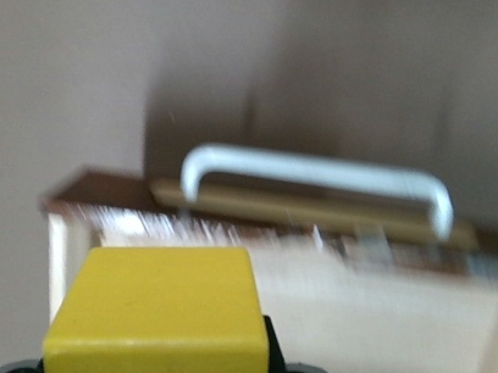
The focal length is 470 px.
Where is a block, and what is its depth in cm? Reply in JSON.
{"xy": [153, 330], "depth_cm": 10.9}
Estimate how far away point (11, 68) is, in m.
0.446
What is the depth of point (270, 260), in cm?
34.7
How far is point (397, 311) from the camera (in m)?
0.352
